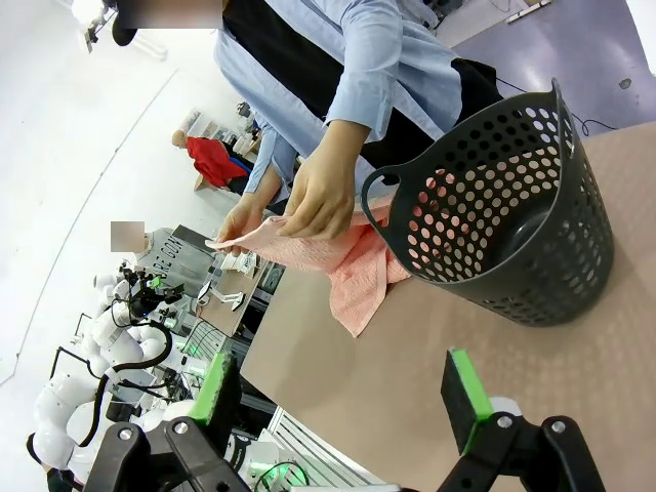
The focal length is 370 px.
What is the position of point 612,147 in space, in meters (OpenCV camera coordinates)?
(0.424, -0.158, 0.427)

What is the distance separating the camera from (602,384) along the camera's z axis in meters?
0.313

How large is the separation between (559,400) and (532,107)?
341 mm

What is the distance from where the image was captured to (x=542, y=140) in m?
0.404

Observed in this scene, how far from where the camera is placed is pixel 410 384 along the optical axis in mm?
563

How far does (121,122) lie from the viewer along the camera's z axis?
12.103 ft

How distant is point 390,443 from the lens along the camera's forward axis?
1.741ft

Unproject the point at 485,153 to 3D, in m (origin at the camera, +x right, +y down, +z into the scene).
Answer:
(0.207, -0.132, 0.455)

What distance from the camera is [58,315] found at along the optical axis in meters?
3.372

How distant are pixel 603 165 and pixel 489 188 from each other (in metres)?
0.190

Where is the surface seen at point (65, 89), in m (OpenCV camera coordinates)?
(-3.125, -1.916, 3.281)

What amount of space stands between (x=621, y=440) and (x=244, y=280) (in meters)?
2.121

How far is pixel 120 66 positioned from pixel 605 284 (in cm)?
490.7

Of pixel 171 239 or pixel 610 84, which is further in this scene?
pixel 171 239

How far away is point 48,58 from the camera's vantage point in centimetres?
310.0

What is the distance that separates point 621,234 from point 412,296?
1.264ft

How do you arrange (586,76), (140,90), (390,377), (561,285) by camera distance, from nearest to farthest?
(561,285), (390,377), (586,76), (140,90)

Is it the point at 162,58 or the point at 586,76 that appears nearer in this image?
the point at 586,76

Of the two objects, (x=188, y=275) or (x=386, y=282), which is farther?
(x=188, y=275)

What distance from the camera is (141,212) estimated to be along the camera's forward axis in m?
3.884

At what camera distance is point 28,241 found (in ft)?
10.448

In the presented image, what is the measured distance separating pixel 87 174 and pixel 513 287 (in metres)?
4.435

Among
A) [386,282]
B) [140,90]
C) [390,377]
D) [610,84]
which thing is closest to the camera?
[390,377]
